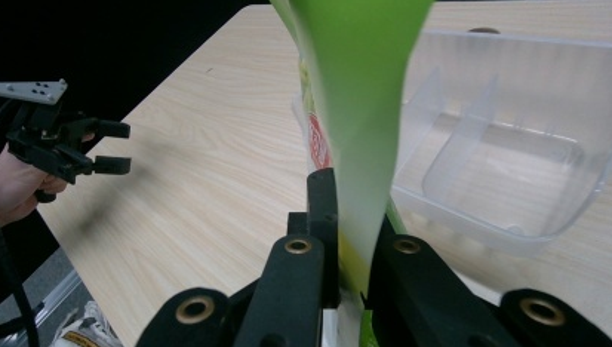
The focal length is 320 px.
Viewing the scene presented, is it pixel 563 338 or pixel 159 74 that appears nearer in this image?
pixel 563 338

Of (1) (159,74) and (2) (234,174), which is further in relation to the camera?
(1) (159,74)

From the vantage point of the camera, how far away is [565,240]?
0.794ft

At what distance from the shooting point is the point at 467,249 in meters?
0.263

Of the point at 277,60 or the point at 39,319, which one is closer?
the point at 277,60

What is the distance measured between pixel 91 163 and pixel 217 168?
0.148 m

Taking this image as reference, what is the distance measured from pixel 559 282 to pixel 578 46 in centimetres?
16.9

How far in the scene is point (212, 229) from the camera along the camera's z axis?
0.378 m

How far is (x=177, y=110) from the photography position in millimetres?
580

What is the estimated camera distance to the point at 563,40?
0.777ft

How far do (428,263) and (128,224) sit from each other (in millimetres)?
461

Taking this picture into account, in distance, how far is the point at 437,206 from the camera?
24.0 centimetres

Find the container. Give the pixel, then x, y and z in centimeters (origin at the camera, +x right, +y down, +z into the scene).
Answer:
(510, 168), at (18.4, -0.5, 28.8)

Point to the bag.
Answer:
(354, 108)

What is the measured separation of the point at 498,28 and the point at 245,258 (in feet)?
1.363

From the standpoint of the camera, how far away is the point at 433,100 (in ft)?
1.074

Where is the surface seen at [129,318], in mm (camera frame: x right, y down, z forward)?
(-190, 156, 343)

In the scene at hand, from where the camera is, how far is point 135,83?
1.167m

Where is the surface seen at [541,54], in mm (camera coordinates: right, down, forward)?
(183, -93, 250)
